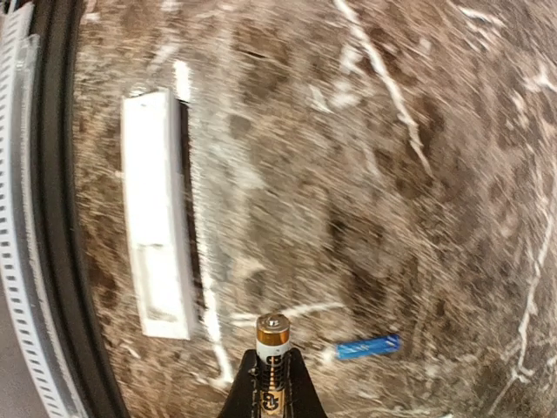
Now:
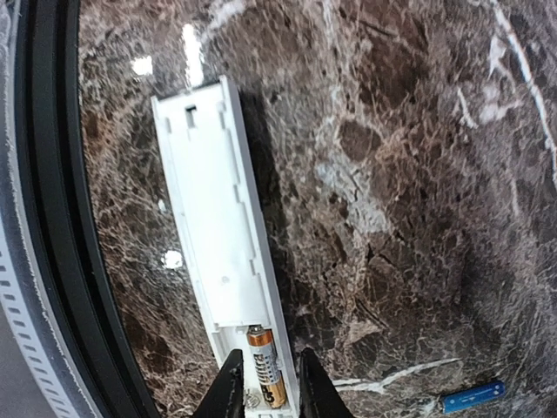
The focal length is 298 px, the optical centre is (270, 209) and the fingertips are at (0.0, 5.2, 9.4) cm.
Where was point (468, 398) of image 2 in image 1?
[363, 348]
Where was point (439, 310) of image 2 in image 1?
[313, 254]
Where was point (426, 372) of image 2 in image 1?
[314, 314]
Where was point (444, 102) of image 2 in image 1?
[300, 96]
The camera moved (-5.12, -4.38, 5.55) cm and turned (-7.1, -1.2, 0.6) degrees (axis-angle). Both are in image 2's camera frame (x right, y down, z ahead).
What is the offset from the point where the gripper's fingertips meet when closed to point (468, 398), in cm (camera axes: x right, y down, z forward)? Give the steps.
Same point in image 1: (363, 348)
Lens distortion: too large to triangulate
Depth ≈ 12.0 cm
Right of the camera ≈ 11.3 cm
Down from the camera ≈ 10.8 cm
Offset = (right, down, depth) - fingertips = (11.3, 10.8, 12.0) - (0.0, 5.2, 9.4) = (11.3, 5.6, 2.6) cm
Between the fingers? no
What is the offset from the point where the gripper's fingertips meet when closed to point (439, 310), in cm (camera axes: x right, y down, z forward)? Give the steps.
Same point in image 1: (313, 254)
Lens distortion: too large to triangulate
Depth ≈ 12.1 cm
Right of the camera ≈ 8.0 cm
Down from the camera ≈ 4.8 cm
Offset = (right, down, depth) - fingertips = (8.0, 4.8, 12.1) - (0.0, 5.2, 9.4) = (8.0, -0.4, 2.7) cm
Between the fingers? no
